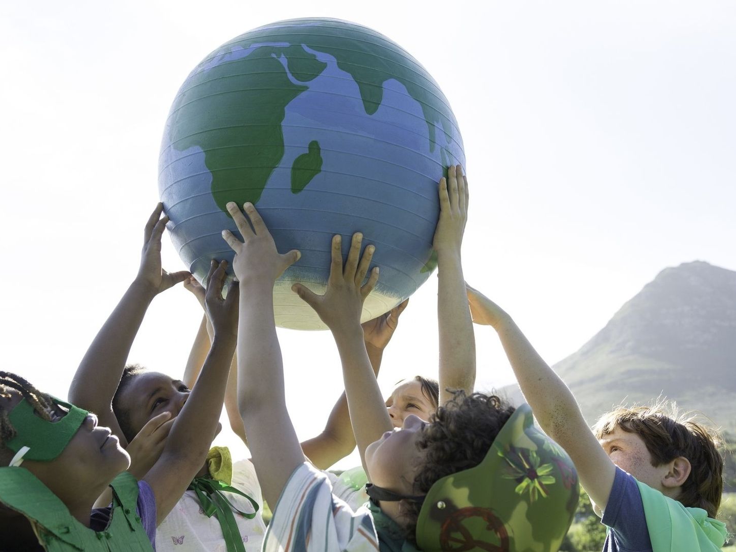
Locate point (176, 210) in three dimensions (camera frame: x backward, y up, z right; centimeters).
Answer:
(-310, 27, -78)

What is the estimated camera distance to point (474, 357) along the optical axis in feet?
9.69

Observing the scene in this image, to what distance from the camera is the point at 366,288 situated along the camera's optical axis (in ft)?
9.86

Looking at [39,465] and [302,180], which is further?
[302,180]

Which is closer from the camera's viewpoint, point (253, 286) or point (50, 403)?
point (50, 403)

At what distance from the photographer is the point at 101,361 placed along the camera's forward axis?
286 cm

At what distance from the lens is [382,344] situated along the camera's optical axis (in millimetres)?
3784

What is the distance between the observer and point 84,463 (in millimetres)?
2148

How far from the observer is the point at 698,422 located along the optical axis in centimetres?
340

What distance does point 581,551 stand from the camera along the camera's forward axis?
16.2m

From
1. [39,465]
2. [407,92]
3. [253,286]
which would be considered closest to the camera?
[39,465]

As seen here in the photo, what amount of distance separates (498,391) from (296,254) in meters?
0.90

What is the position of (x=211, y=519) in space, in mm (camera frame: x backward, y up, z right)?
(-3209, -1025, -659)

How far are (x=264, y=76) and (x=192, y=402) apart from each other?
4.19 ft

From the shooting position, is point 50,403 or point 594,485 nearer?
point 50,403

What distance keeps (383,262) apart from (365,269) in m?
0.11

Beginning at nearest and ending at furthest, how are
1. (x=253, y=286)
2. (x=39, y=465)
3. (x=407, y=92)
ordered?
(x=39, y=465) < (x=253, y=286) < (x=407, y=92)

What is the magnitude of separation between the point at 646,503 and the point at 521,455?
1064mm

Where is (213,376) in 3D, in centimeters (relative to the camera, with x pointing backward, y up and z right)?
(-292, -39, -59)

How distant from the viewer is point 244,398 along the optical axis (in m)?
2.27

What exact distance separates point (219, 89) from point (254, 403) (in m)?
1.36

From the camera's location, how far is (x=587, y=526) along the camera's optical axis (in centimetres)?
1683

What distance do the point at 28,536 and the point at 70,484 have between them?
0.22m
